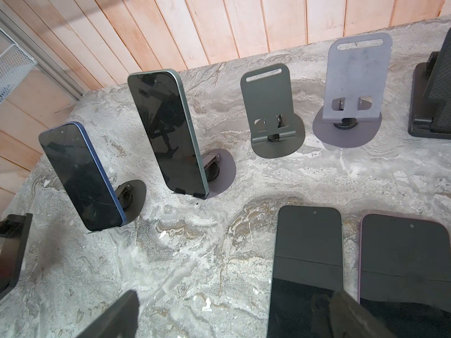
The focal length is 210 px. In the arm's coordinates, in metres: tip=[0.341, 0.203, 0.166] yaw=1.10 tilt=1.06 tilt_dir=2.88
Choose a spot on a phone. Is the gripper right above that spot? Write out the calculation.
Phone: pixel (156, 87)
Spot straight below the gripper: (287, 315)
Gap right in the image: about -0.089 m
Gap up in the image: about 0.187 m
Image right, in the arm's axes = (cos(yaw), sin(yaw)) = (cos(1.10), sin(1.10)) = (0.454, 0.891)
Image up, in the arm's axes = (-sin(yaw), cos(yaw)) = (-0.891, 0.454)
Move = gap right * image right + gap up * image up = -0.089 * (0.454, 0.891) + 0.187 * (-0.891, 0.454) = (-0.207, 0.006) m
Target = tip + move = (0.341, 0.203) + (-0.207, 0.006) = (0.134, 0.209) m
Length of the move = sqrt((-0.207)^2 + 0.006^2) = 0.207 m
Lined up (within 0.02 m)? 0.207 >= 0.02, so no
